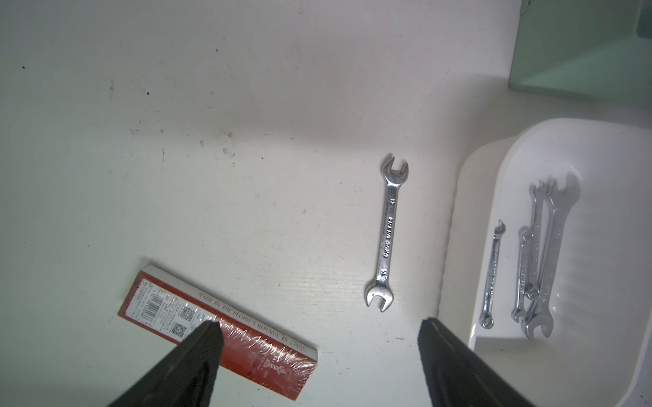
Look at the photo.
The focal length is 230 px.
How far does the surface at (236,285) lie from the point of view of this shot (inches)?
The surface at (236,285) sits about 9.2 in away.
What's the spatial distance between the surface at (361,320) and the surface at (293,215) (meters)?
Estimated: 0.130 m.
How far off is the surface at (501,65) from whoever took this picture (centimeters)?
Around 22.7 cm.
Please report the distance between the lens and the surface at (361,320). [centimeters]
I'd estimate 24.8 cm.
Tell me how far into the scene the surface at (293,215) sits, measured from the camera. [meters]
0.230 m or so.
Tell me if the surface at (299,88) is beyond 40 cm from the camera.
No.
